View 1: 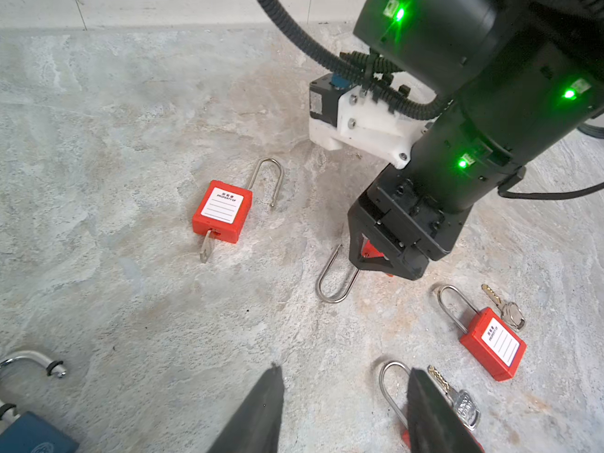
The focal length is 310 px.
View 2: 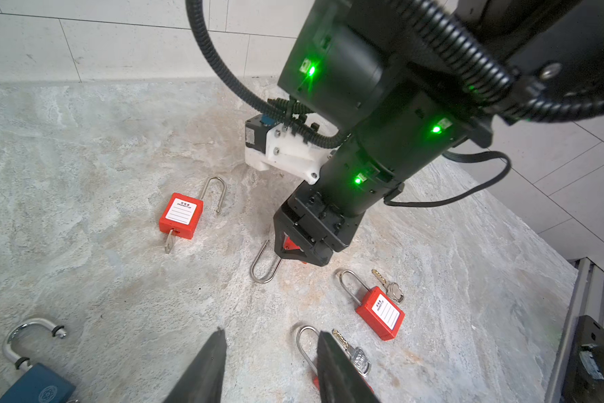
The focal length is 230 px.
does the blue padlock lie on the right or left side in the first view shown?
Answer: Left
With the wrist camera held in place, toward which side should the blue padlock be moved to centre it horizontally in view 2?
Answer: Right
